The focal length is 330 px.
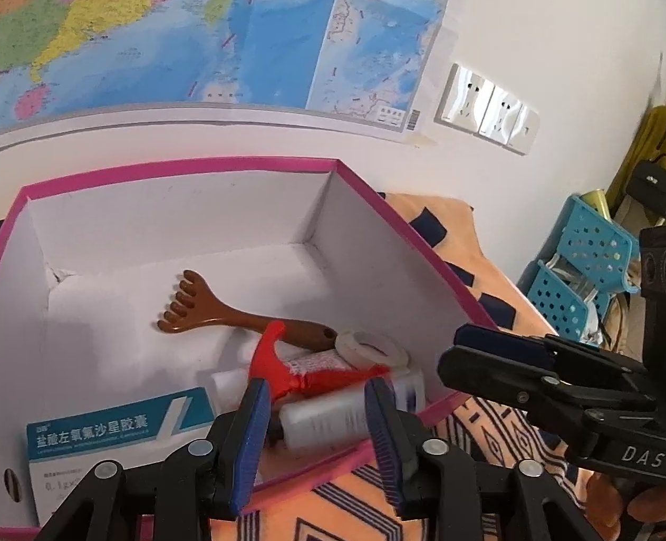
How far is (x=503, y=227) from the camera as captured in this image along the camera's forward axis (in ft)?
2.034

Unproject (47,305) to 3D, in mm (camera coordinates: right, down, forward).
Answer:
(-249, 23, 201)

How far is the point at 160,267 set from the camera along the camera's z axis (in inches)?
11.00

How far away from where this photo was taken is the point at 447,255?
0.454 m

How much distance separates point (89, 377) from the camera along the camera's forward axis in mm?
179

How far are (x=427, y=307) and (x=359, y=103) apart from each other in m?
0.237

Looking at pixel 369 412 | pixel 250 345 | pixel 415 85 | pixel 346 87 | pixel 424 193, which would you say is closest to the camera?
pixel 369 412

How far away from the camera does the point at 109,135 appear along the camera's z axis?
230mm

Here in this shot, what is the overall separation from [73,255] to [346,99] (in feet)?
1.028

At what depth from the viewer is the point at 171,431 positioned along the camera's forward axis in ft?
0.446

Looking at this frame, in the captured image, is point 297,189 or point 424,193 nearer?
point 297,189

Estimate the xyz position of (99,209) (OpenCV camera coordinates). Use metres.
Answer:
(-0.192, -0.056, 0.215)

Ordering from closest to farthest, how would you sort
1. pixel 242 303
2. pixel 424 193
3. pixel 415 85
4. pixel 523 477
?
pixel 523 477, pixel 242 303, pixel 415 85, pixel 424 193

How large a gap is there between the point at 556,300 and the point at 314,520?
2.845ft

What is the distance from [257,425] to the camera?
0.293 ft

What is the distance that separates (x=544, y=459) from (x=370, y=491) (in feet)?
0.619

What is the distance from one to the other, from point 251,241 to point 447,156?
303 mm

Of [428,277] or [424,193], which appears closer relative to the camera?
[428,277]

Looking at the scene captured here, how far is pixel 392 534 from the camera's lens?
16.1cm

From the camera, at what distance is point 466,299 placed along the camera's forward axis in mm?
207

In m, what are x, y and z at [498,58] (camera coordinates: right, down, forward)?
(0.235, -0.307, 0.344)

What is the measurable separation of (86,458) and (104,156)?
10.26 inches

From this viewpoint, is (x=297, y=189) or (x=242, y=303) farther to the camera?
(x=297, y=189)
